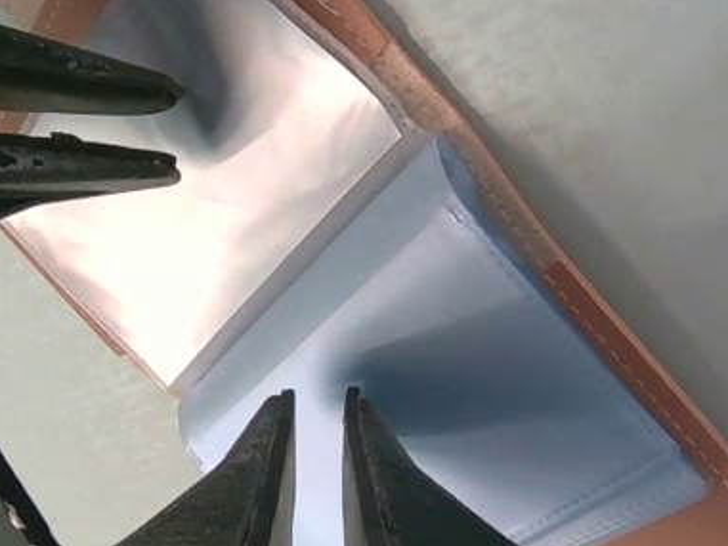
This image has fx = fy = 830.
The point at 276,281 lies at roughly 16.0 cm from the camera.
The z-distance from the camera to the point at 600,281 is 13.4 cm.
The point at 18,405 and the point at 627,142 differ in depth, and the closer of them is the point at 627,142.
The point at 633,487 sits 13.2 cm from the camera.
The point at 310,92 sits 14.3 cm from the camera.
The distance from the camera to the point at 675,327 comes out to 13.1 cm.
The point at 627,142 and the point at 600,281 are 2.3 cm apart.
